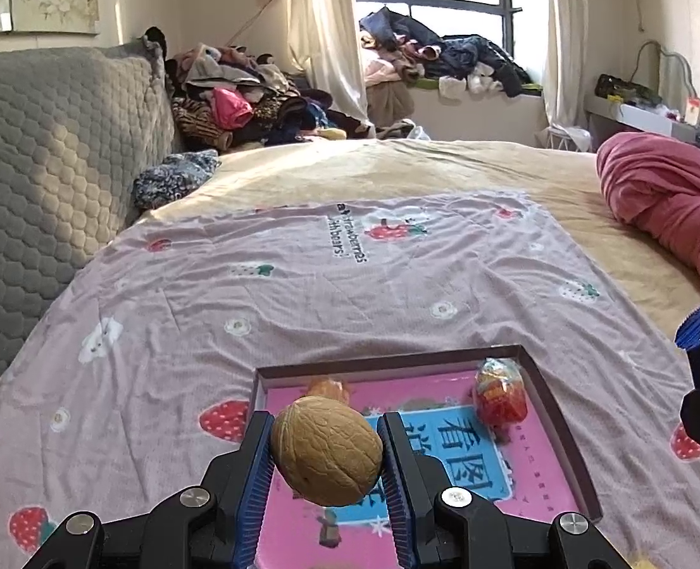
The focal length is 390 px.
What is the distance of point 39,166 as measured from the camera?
63.9cm

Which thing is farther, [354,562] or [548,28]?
[548,28]

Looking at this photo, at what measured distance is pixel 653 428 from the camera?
0.32m

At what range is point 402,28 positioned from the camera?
8.164 ft

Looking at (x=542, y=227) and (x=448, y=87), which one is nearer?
(x=542, y=227)

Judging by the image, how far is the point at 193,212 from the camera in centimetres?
91.8

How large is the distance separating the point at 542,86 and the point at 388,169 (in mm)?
2175

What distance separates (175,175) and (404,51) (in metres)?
2.10

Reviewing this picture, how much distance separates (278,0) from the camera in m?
1.98

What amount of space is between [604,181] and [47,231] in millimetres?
1311

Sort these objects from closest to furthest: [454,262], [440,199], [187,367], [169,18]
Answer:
[187,367]
[454,262]
[440,199]
[169,18]

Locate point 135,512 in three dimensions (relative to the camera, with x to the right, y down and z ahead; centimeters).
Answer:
(-19.9, 20.8, 27.8)

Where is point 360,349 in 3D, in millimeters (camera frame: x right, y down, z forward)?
(12, 75, 454)

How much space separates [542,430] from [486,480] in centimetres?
8.7

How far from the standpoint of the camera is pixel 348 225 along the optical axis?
765 mm

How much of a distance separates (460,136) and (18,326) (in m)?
2.77

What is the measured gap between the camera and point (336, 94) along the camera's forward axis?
216.4 centimetres

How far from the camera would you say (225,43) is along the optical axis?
206.8 cm

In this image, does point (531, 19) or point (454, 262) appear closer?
point (454, 262)

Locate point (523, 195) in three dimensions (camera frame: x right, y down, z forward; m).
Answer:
(0.439, -0.233, 0.910)

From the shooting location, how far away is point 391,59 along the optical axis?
2360mm

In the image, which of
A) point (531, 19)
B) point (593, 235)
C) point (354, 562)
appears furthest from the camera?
point (531, 19)

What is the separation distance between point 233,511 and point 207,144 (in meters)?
1.69
